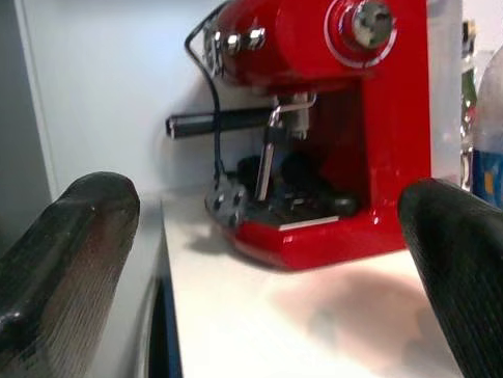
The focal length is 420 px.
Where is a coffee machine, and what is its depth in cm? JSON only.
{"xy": [354, 60], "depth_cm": 39.7}
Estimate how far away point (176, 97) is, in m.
0.583
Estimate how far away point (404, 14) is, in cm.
39.4
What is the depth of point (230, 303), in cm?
36.6
